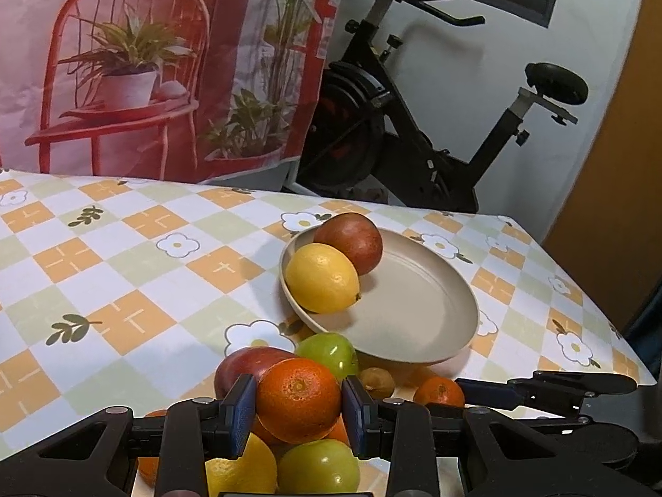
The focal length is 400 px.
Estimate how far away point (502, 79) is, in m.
1.140
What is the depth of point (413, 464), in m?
0.072
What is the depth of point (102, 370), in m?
0.256
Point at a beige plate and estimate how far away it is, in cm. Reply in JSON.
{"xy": [414, 311], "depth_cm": 37.1}
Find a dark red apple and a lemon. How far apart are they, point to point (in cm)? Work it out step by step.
Dark red apple: at (247, 361), depth ≈ 21.9 cm
Lemon: at (320, 277), depth ≈ 31.4 cm
Gap across the image ≈ 6.8 cm
Depth gap = 31.4 - 21.9 = 9.5 cm
Distance = sqrt(gap across the image^2 + depth gap^2) = sqrt(6.8^2 + 9.5^2) = 11.7 cm
